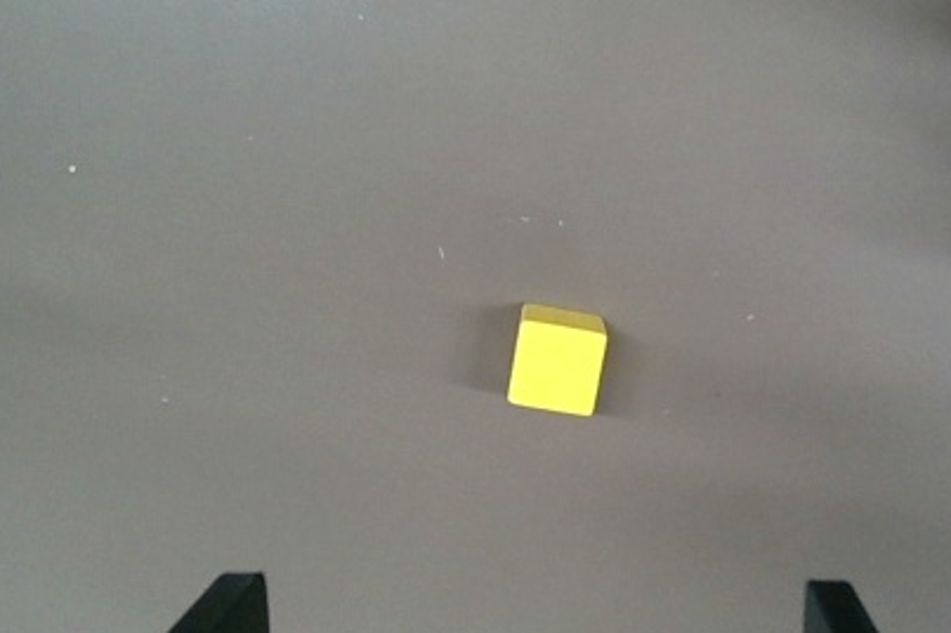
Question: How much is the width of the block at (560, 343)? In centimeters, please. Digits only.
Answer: 5.0

